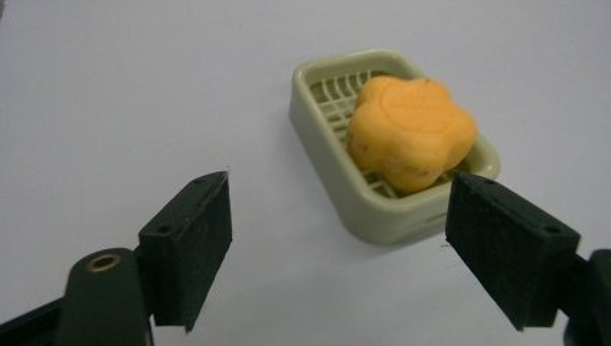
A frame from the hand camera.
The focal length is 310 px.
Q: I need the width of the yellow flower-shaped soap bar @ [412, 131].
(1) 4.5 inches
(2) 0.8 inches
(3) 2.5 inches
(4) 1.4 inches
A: 3
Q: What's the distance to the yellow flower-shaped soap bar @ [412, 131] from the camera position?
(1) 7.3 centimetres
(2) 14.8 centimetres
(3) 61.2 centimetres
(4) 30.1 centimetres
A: 2
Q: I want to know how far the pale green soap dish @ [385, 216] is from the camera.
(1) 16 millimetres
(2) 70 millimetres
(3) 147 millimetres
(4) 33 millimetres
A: 3
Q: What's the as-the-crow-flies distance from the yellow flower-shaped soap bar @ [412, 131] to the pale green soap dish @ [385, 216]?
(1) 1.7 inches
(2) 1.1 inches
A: 1
